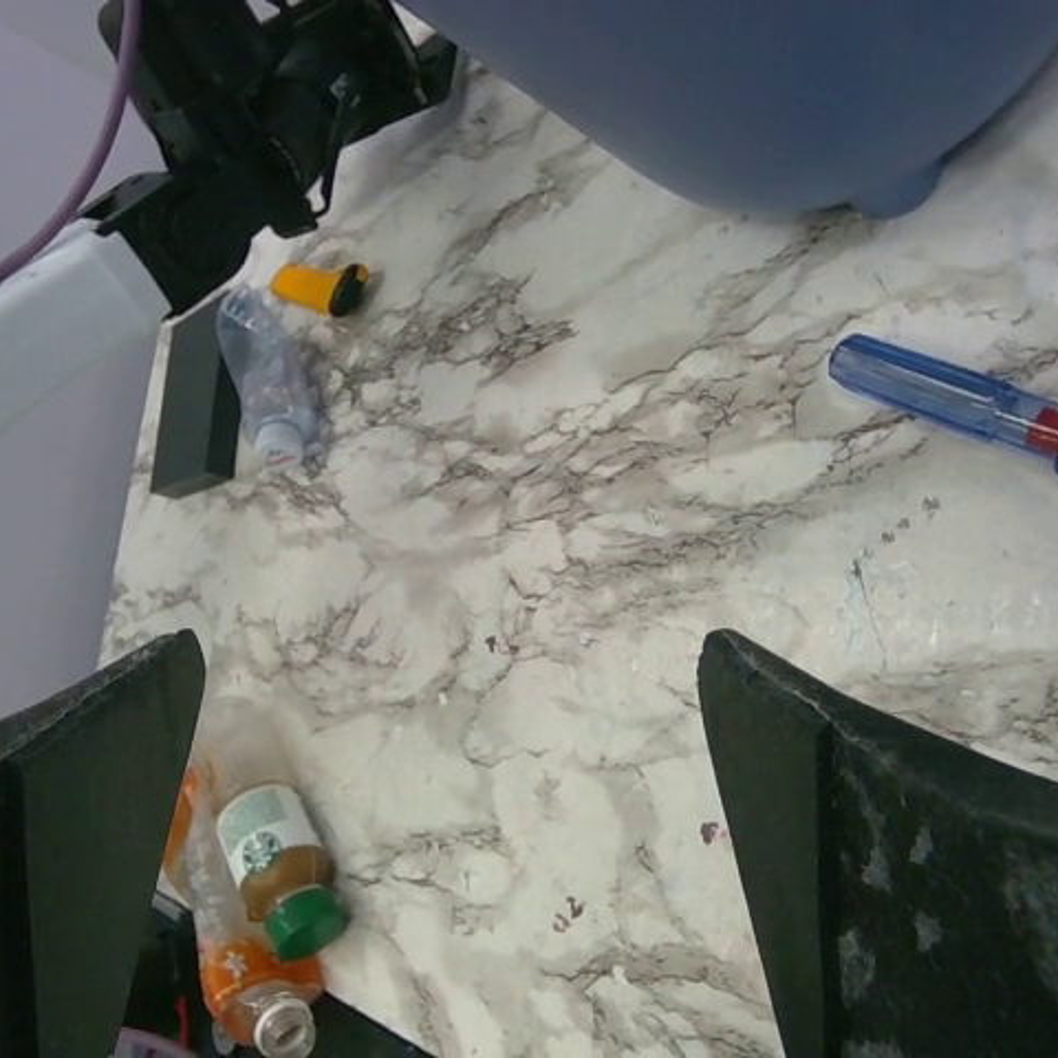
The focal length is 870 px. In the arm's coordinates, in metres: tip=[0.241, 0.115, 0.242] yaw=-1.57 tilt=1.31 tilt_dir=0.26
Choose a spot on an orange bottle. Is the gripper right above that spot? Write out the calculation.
Orange bottle: pixel (261, 997)
Spot straight below the gripper: (921, 738)
Offset right in the image ≈ -0.349 m
Offset up in the image ≈ -0.111 m
Image right, in the arm's axes = (cos(yaw), sin(yaw)) = (cos(-1.57), sin(-1.57)) = (0.001, -1.000)
Image up, in the arm's axes = (-sin(yaw), cos(yaw)) = (1.000, 0.001)
Move = offset right * image right + offset up * image up = -0.349 * (0.001, -1.000) + (-0.111) * (1.000, 0.001) = (-0.111, 0.349) m
New position = tip + move = (0.241, 0.115) + (-0.111, 0.349) = (0.130, 0.464) m
Length of the move = sqrt((-0.111)^2 + 0.349^2) = 0.366 m
Lined up (within 0.02 m)? 0.366 >= 0.02, so no
